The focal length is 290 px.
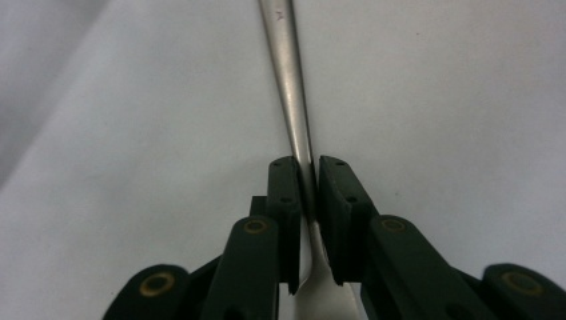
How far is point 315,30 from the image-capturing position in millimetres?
110

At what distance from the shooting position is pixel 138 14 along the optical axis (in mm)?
110

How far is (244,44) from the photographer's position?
0.362ft

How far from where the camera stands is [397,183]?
111 millimetres

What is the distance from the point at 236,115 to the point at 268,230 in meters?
0.06

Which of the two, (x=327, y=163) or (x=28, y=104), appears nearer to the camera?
(x=327, y=163)

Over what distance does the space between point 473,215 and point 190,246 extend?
0.360 feet

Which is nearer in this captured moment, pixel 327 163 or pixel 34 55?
pixel 327 163

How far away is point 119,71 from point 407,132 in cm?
11.3

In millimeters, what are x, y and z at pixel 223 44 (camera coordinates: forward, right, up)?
(111, -23, 44)

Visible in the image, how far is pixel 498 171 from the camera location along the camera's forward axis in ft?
0.36

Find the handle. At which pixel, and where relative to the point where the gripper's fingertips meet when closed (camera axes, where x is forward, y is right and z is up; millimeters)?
(294,100), offset (-6, -5, 30)

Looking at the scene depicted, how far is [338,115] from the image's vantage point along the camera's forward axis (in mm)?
111

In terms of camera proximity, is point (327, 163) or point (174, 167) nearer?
point (327, 163)

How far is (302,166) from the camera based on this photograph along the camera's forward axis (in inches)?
3.77

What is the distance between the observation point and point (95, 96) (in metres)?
0.11

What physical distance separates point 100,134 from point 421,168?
0.407 ft

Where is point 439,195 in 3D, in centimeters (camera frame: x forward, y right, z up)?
(11.1, 6.0, -1.3)
